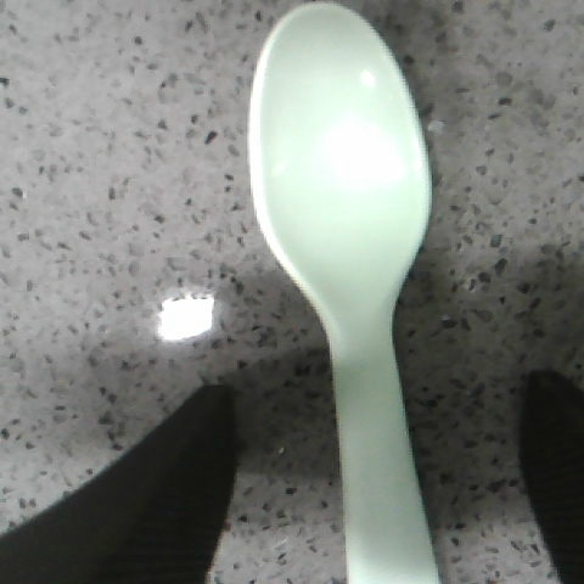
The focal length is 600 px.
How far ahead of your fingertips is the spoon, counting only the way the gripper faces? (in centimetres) 0.6 cm.
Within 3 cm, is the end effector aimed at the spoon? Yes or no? No.
